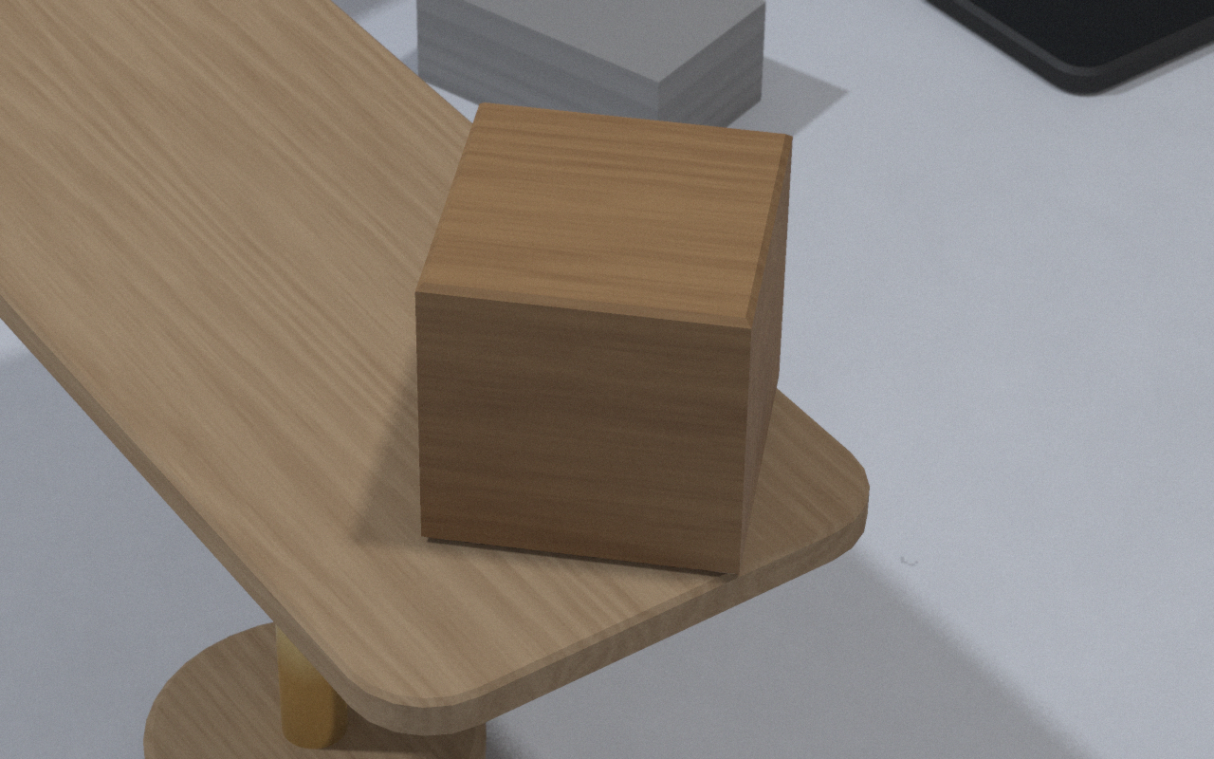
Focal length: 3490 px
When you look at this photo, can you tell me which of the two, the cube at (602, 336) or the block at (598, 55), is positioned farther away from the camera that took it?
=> The farther one is the block.
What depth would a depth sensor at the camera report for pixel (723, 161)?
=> The camera is 55.7 centimeters from pixel (723, 161).
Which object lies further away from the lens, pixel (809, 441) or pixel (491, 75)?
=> Pixel (491, 75) is further.
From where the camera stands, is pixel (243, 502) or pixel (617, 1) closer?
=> Pixel (243, 502) is in front.
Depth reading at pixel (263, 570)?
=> That's 55.6 centimeters.
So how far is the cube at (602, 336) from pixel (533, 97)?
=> 34.8 centimeters or so.
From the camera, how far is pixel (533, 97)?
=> It's 87.2 centimeters away.
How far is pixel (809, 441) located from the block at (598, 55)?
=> 28.4 centimeters or so.
